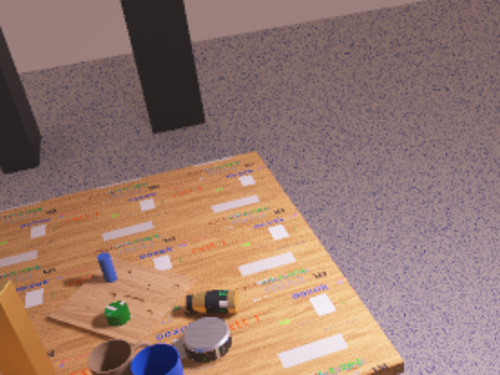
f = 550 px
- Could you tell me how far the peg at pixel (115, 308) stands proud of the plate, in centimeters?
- around 2.6 cm
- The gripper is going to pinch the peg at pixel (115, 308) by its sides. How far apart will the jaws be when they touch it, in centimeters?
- around 4.4 cm
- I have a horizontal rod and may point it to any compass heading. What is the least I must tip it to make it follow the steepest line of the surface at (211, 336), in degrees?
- around 2°
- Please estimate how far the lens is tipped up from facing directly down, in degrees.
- around 60°
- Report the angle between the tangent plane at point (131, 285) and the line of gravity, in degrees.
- around 90°
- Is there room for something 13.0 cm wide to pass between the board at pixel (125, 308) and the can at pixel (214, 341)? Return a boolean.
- false
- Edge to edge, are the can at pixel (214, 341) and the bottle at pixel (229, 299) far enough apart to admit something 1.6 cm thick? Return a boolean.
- true
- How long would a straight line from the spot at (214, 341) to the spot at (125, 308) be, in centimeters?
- around 20.5 cm
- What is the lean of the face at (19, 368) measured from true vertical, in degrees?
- around 0°
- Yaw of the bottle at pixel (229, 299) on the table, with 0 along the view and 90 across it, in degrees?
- around 79°
